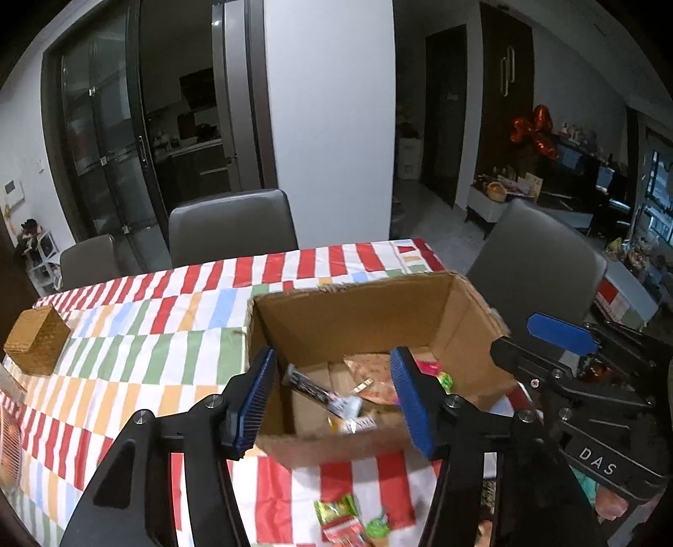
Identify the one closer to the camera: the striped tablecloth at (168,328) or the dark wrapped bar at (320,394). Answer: the dark wrapped bar
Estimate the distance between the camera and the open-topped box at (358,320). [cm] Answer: about 29.4 centimeters
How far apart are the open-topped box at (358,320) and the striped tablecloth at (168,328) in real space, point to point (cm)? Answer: about 36.4 centimeters
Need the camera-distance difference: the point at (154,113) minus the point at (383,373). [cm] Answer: about 196.3 centimeters
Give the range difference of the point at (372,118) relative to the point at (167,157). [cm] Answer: about -146.9 centimeters
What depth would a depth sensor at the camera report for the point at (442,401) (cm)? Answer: about 7.8 centimeters
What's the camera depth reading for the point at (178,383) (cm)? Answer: about 32.9 centimeters
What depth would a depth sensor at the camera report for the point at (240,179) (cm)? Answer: about 138.9 centimeters
